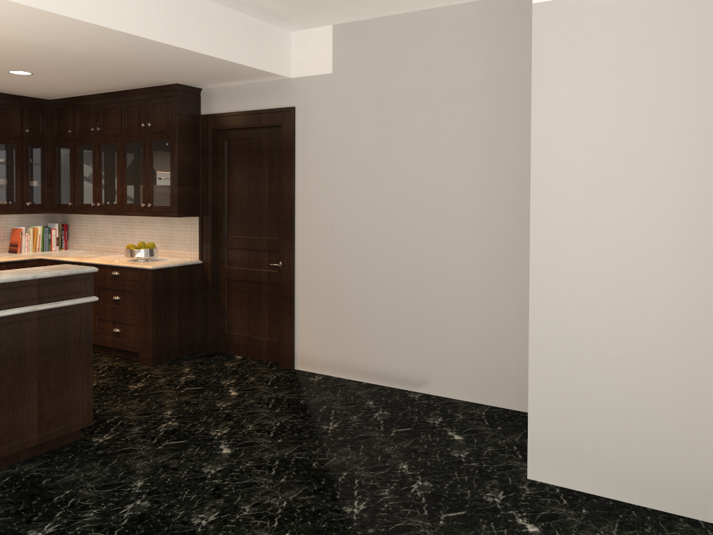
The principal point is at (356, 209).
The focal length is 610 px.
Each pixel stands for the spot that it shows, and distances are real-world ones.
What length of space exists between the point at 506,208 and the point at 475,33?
1.32 meters

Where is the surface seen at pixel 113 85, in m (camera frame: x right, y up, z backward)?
(-2.31, 1.18, -5.86)

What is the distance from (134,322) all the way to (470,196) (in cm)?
330

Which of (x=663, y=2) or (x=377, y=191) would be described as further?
(x=377, y=191)

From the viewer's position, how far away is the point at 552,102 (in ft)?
10.7

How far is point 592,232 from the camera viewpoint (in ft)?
10.4

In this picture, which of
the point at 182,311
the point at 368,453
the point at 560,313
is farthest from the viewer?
the point at 182,311

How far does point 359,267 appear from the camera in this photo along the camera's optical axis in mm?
5118

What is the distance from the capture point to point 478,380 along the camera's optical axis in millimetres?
4599

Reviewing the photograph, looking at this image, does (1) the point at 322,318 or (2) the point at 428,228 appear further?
(1) the point at 322,318

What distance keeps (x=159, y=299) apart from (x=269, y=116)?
1.95 metres

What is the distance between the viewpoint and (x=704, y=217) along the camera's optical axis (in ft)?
9.58

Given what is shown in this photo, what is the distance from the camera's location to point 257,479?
11.0 ft

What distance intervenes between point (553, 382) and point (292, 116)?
10.5ft

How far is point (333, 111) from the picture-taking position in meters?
5.23

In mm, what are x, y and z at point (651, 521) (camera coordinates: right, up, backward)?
(1409, -1490, -2937)

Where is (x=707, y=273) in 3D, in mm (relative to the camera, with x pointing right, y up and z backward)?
(1663, -304, -2916)

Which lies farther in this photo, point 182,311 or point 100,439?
point 182,311

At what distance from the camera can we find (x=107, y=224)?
6.78m

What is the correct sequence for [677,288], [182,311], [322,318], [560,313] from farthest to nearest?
[182,311], [322,318], [560,313], [677,288]

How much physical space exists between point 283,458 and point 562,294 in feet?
6.12

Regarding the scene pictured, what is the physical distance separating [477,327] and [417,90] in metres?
1.88

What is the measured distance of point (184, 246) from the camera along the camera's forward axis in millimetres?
6167
